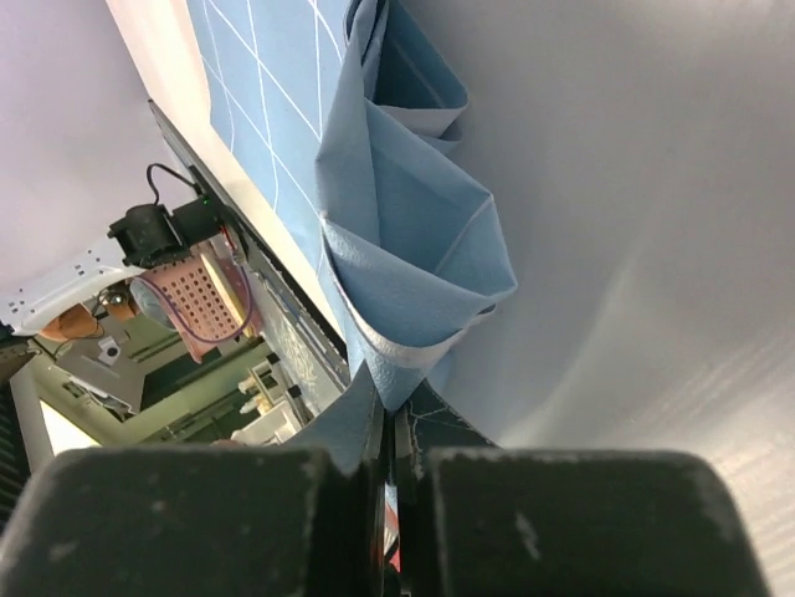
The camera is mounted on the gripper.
Measured left/right from the fingertips, the cloth near (399, 273) sits 0.2 centimeters right.
The image puts the cloth near (399, 273) at a depth of 9.7 centimeters.
